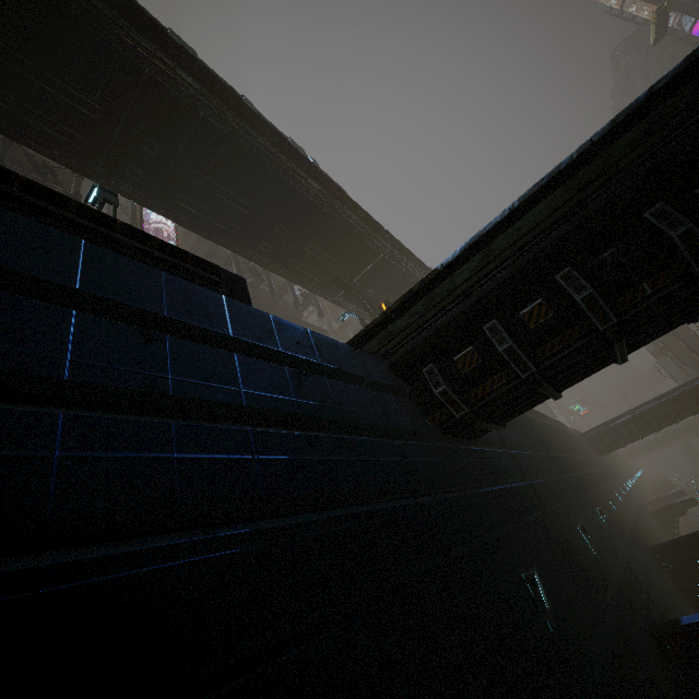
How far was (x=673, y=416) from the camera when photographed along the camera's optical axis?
86.2 feet

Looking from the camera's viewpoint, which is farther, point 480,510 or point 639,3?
point 639,3

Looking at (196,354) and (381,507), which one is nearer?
(196,354)

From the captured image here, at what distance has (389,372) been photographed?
6938 millimetres

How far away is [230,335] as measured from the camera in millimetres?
4098

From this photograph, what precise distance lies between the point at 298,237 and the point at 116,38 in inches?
366

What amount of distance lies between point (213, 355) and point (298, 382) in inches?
46.8

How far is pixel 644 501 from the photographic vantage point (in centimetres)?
3672

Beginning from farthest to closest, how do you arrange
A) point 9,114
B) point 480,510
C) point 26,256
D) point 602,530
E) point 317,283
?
1. point 317,283
2. point 602,530
3. point 9,114
4. point 480,510
5. point 26,256

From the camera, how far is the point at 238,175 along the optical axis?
1439 centimetres

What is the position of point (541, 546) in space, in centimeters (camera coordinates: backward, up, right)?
(-788, -444, 432)

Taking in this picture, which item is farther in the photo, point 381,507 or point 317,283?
point 317,283

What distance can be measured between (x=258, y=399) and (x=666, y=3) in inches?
2575

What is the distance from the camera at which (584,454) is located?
23.0 meters

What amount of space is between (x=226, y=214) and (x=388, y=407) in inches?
526

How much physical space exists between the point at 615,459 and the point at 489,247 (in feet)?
173

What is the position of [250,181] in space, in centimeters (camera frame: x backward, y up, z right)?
(-1477, 708, -418)

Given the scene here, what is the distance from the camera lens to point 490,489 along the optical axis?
281 inches

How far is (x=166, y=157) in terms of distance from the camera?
13.0 m

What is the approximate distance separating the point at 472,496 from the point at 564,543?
5.16 metres

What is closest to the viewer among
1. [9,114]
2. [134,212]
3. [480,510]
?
[480,510]

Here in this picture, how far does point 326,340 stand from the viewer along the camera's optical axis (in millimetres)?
5793

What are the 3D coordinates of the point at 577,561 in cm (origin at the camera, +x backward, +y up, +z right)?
(-909, -552, 592)
